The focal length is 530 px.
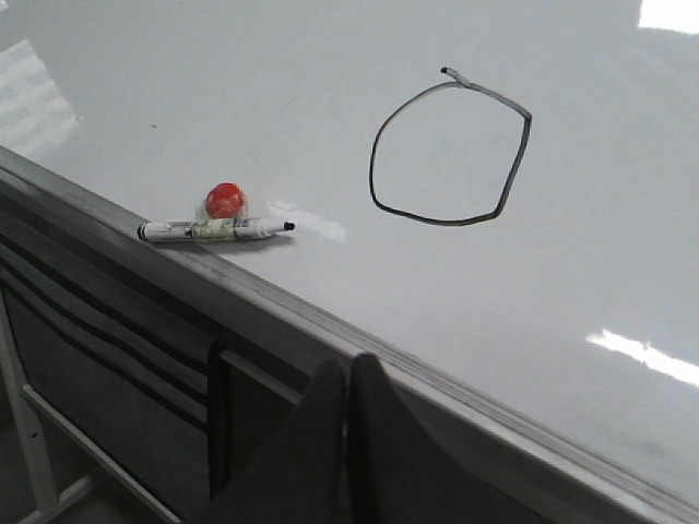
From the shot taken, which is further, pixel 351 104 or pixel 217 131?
pixel 217 131

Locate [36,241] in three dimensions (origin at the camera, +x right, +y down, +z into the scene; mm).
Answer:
(-362, -10, 615)

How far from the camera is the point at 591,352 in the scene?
28.0 centimetres

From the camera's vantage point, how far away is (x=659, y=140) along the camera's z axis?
0.284 metres

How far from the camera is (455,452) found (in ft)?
1.061

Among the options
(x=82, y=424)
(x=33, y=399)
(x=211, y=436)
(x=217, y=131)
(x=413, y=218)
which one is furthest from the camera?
(x=33, y=399)

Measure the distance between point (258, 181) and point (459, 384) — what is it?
20.2cm

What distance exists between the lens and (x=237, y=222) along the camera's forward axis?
0.379 metres

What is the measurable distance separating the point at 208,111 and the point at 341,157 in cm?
13.1

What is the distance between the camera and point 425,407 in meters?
0.314

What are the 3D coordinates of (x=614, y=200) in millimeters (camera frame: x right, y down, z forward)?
(139, -27, 288)

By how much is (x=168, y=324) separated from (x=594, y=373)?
1.241ft

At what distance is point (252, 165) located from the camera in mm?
398

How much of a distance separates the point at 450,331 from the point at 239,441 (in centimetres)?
31.5

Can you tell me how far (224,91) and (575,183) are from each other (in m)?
0.272

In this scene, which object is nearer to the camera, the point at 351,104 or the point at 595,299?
the point at 595,299

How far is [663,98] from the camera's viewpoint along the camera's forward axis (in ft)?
0.938

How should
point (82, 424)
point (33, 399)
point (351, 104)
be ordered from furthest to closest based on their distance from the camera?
point (33, 399) > point (82, 424) > point (351, 104)

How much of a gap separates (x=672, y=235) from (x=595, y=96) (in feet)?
0.287

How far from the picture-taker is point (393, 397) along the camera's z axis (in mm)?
95

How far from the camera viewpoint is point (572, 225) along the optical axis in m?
0.295

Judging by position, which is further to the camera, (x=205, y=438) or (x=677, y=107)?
(x=205, y=438)

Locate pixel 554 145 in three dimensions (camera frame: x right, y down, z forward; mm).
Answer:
(114, -60, 307)
